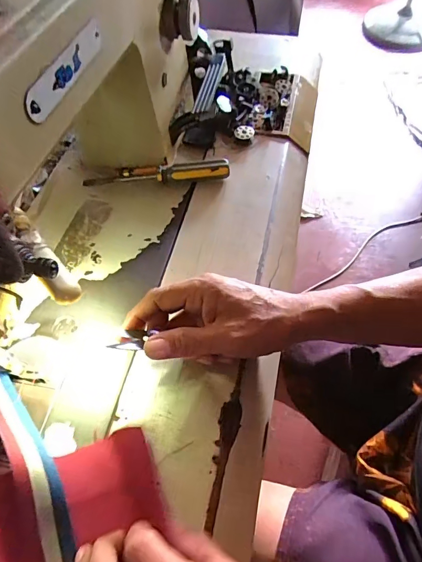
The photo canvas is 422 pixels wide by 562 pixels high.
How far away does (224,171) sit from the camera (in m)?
0.455

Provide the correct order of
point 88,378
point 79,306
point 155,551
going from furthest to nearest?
1. point 79,306
2. point 88,378
3. point 155,551

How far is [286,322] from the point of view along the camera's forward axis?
294mm

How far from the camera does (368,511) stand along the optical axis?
14.81 inches

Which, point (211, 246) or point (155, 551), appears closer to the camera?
point (155, 551)

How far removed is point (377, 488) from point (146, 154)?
1.510 feet

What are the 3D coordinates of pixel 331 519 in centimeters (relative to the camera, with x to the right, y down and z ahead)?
(11.9, 23.5, 37.0)

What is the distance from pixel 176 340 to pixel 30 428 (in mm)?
134

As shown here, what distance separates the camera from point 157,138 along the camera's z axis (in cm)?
45.7

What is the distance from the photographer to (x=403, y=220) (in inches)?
57.04

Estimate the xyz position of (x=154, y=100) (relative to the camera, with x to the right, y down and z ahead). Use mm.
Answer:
(-59, -191, 424)

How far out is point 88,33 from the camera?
29.3cm

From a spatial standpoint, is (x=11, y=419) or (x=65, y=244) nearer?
(x=11, y=419)

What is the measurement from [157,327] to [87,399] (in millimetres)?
86

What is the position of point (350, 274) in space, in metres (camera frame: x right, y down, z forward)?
(0.469, -0.020, 1.284)

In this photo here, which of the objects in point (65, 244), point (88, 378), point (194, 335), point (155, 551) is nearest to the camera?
point (155, 551)

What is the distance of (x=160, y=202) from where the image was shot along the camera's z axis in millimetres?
449

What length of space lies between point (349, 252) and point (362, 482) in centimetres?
104.8

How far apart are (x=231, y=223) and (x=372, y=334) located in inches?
7.48

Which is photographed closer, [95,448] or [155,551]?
[155,551]

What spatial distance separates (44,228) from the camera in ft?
1.466

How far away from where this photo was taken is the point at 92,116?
0.440 meters

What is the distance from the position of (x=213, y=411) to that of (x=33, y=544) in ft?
0.487
